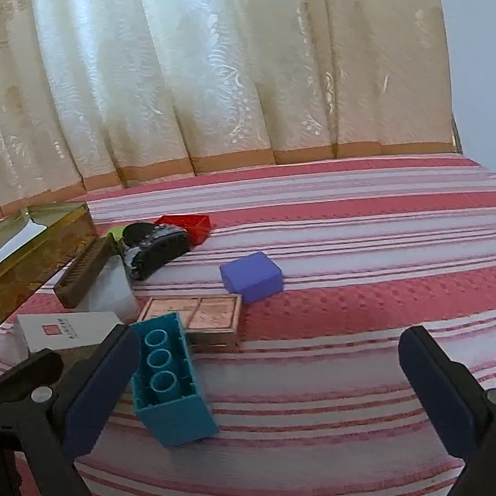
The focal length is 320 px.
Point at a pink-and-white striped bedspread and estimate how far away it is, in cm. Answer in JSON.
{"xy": [325, 453], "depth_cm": 12.5}
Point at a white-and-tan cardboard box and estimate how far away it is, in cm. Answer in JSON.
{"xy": [75, 336], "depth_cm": 15.5}
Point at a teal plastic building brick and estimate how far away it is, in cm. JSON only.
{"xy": [177, 421], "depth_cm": 12.4}
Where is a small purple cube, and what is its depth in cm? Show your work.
Position in the image: (252, 276)
Opposite edges: (225, 287), (279, 268)
Span in the image = √((279 − 225)² + (287 − 268)²) = 57 px
Physical span ≈ 4.4 cm
Distance from the camera = focal length × physical span / span in the image = 320 × 4.4 / 57 = 24.7 cm
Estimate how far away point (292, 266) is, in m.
0.274
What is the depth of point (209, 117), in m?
0.523
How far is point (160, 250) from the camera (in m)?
0.291
